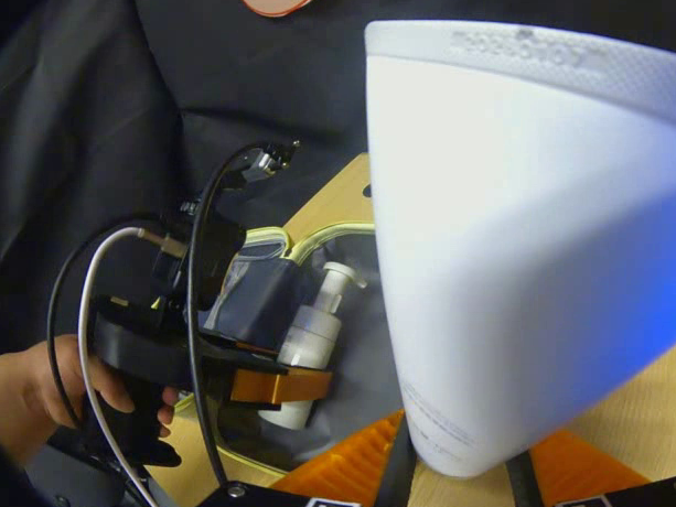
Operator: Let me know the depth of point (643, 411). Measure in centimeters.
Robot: 16.8 centimeters
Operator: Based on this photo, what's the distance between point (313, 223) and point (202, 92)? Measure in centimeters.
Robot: 62.2 centimeters
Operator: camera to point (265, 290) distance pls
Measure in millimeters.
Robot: 380 millimeters
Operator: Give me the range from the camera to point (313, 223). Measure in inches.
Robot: 24.4 inches
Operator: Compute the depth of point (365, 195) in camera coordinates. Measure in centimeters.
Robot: 61.9 centimeters
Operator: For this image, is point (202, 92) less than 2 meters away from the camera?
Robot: yep
